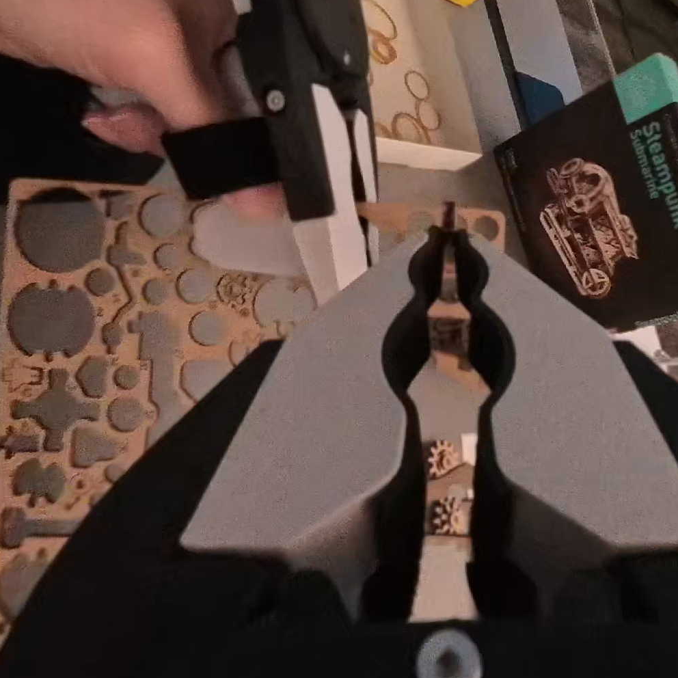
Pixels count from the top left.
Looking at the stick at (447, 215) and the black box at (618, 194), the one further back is the black box.
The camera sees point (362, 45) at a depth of 20.9 cm.
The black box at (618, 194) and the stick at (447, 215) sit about 33.5 cm from each other.
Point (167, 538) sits 7.4 cm from the camera.
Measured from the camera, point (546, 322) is 9.4 cm away.
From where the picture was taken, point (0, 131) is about 26.1 cm away.
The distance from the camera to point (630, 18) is 298.5 cm.
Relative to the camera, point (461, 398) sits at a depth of 40.3 cm.
